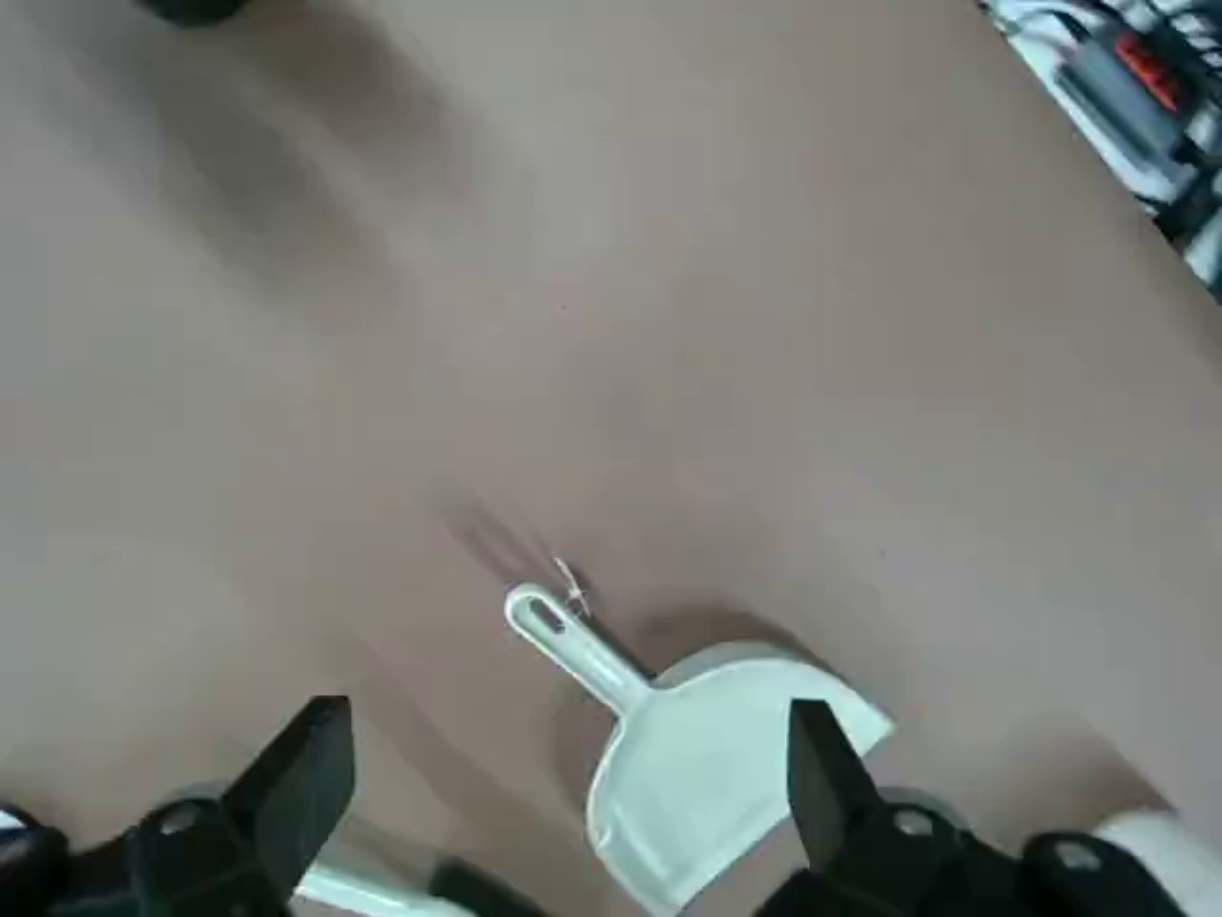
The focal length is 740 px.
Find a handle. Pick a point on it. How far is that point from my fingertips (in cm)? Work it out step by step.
Where the fingertips would meet: at (575, 709), depth ≈ 15.6 cm
Handle: at (541, 619), depth ≈ 54.8 cm
Ahead = object depth − fingertip depth = 54.8 − 15.6 = 39.2 cm
Right of the fingertips ≈ -4.6 cm
Down from the fingertips ≈ 6.1 cm
Total distance = √(ahead² + right² + down²) = √(39.2² + (-4.6)² + 6.1²) = 39.9 cm
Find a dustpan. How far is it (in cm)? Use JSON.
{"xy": [690, 778], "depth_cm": 57.3}
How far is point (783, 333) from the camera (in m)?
0.540
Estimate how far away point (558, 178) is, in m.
0.526
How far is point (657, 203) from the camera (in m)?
0.528
